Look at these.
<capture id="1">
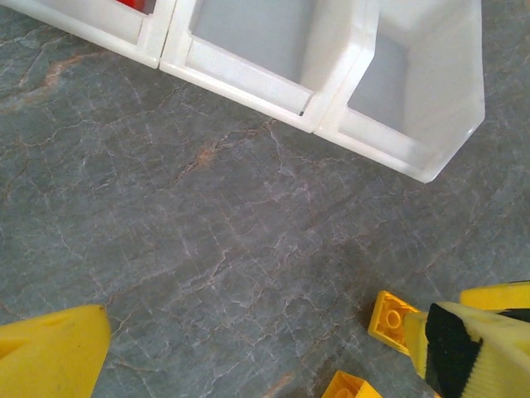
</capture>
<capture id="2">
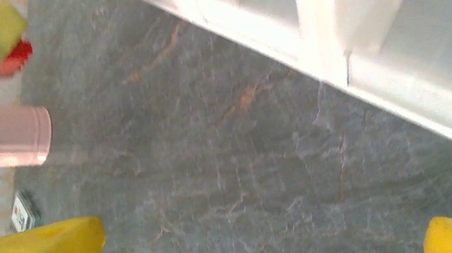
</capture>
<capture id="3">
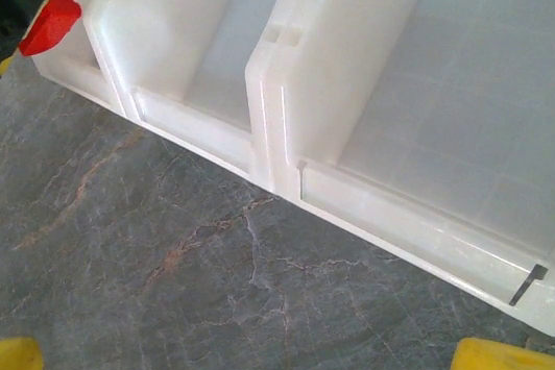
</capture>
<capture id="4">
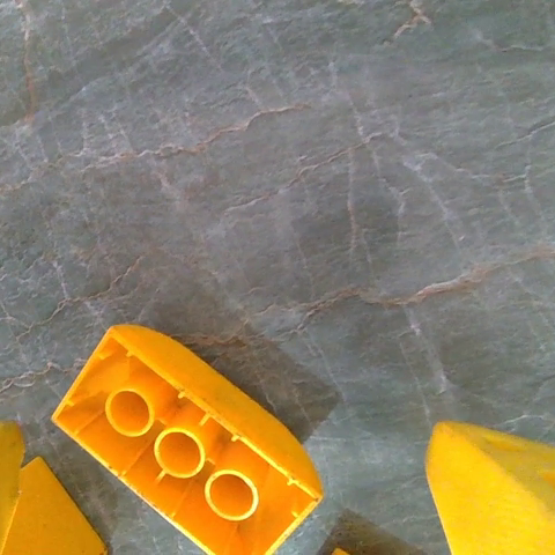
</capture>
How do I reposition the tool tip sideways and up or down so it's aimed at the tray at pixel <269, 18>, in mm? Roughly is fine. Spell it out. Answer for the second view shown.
Two millimetres to the right and forty-two millimetres up
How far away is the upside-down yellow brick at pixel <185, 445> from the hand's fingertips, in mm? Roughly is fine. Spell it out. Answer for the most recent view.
Twenty-five millimetres
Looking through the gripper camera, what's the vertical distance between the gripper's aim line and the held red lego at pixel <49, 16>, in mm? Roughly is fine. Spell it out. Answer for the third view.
Sixty-nine millimetres up
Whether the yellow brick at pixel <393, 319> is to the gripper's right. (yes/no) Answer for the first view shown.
Yes
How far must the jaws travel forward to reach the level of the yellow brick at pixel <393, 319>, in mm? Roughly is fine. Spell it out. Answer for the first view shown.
One hundred sixteen millimetres
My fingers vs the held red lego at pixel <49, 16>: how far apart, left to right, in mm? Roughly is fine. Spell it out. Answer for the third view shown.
One hundred three millimetres to the left
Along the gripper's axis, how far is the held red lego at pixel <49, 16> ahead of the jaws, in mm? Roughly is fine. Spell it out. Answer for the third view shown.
One hundred sixty-four millimetres
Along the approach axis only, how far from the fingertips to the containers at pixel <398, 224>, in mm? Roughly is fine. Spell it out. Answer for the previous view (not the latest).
Seventy-four millimetres
